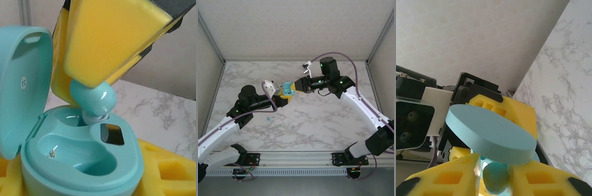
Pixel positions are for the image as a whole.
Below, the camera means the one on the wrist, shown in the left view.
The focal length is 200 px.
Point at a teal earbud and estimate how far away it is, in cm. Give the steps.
Location: (94, 98)
Edges: (78, 104), (112, 88)
Size in the image = √((112 - 78)² + (104 - 88)²) = 38 px
Real size ≈ 1.5 cm
Depth = focal length × real size / size in the image = 200 × 1.5 / 38 = 7.9 cm
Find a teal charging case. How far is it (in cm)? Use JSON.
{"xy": [87, 168], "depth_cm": 6.4}
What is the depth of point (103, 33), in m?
0.067
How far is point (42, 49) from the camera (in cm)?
8.8
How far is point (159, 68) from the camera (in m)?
0.720
